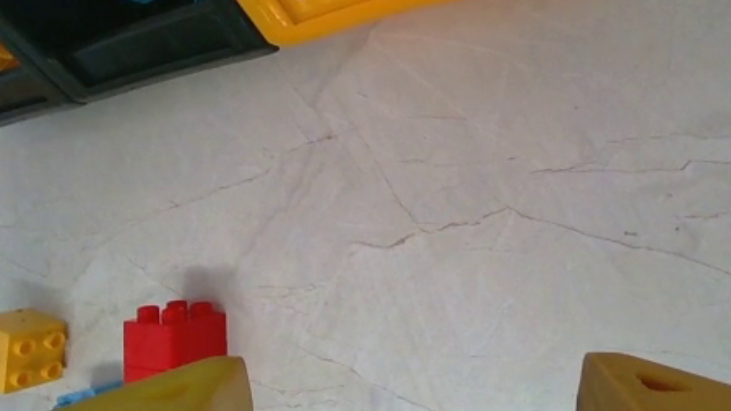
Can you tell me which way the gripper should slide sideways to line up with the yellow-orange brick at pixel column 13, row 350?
left
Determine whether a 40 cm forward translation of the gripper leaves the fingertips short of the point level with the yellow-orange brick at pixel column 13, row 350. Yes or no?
no
